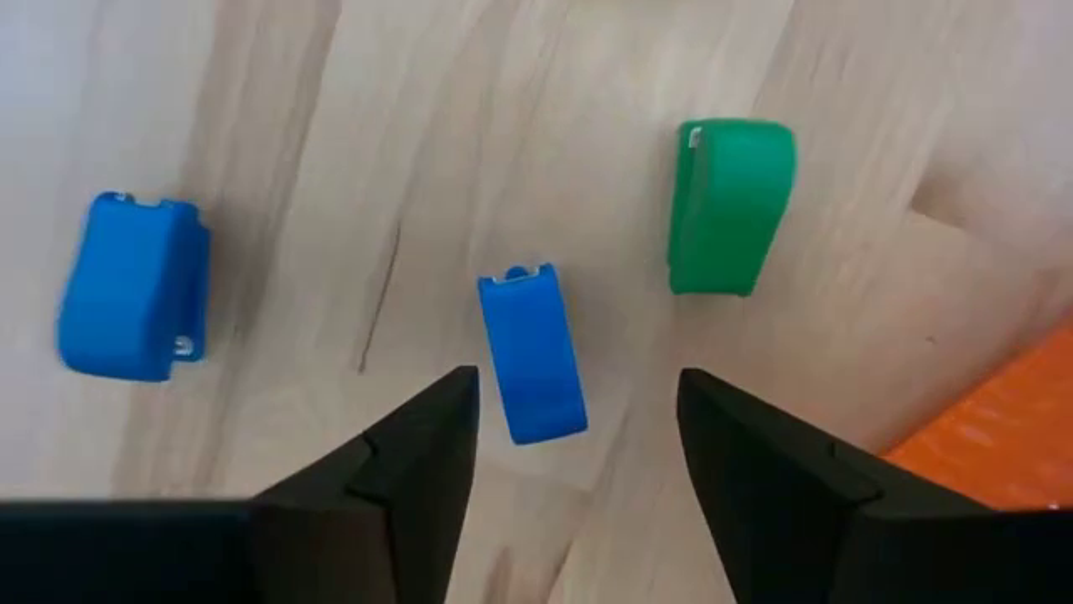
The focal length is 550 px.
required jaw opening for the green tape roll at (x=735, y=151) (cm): 2.4
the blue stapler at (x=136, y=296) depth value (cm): 10.7
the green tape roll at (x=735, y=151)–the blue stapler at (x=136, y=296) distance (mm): 121
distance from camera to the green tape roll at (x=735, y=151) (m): 0.105
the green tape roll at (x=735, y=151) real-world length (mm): 35
